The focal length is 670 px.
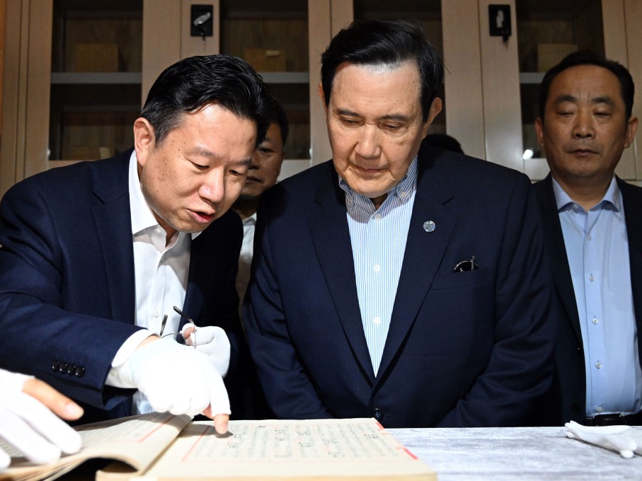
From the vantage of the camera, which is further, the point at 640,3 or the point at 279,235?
the point at 640,3

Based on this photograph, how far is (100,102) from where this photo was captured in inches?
107

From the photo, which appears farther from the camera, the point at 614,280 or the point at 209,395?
the point at 614,280

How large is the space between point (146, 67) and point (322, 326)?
171cm

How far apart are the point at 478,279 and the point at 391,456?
2.16ft

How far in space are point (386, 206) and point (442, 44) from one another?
1.54 meters

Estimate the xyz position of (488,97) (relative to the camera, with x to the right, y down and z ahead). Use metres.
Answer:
(0.66, -0.57, 2.68)

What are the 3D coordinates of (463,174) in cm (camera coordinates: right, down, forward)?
(30, -14, 145)

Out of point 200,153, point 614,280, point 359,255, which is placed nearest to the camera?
point 200,153

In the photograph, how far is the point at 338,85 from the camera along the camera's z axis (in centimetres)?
134

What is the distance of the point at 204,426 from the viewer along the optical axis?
0.96 m

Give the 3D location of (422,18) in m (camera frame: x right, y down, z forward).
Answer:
(0.42, -0.91, 2.77)

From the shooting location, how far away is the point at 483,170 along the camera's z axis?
4.74 ft

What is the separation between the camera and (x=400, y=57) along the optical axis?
4.33 feet

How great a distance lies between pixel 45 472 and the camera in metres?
0.66

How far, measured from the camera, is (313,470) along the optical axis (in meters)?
0.66

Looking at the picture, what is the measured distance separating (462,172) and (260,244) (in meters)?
0.46

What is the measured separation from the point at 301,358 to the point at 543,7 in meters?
2.07

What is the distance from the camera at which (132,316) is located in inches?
48.2

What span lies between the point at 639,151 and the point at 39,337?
241 centimetres

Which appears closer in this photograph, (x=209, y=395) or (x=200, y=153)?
(x=209, y=395)

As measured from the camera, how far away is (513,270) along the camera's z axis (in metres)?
1.33

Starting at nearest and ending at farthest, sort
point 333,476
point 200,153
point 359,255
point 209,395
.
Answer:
point 333,476
point 209,395
point 200,153
point 359,255
